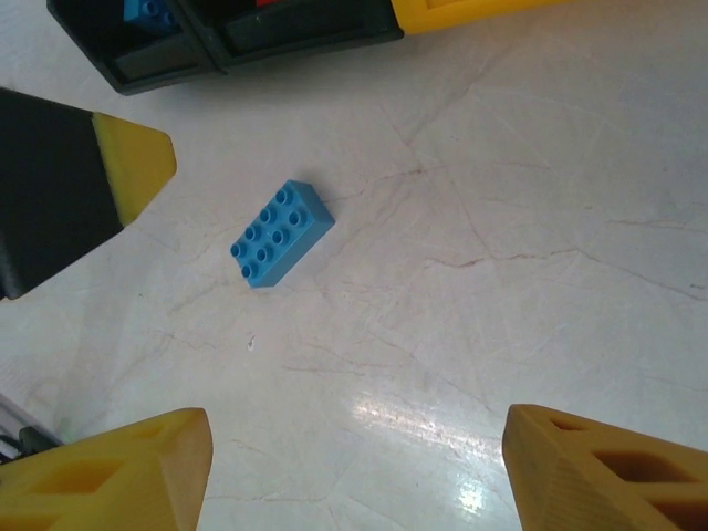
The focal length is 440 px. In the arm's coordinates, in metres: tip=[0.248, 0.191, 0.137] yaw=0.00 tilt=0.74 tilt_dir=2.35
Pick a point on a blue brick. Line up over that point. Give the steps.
Blue brick: at (293, 221)
Where the gripper would land: (505, 351)
Error right in the picture ≈ -0.107 m
Error up in the picture ≈ 0.067 m
Picture right, in the arm's axes = (cos(yaw), sin(yaw)) = (cos(0.00), sin(0.00)) = (1.000, 0.000)
Picture up, in the arm's axes = (-sin(yaw), cos(yaw)) = (0.000, 1.000)
Move = error right × picture right + error up × picture up = -0.107 × (1.000, 0.000) + 0.067 × (0.000, 1.000) = (-0.107, 0.067) m
Goal = tip + move = (0.248, 0.191) + (-0.107, 0.067) = (0.141, 0.258) m
Distance to move = √((-0.107)² + 0.067²) = 0.126 m
Lined up before the move (within 0.02 m)? 0.126 ≥ 0.02, so no
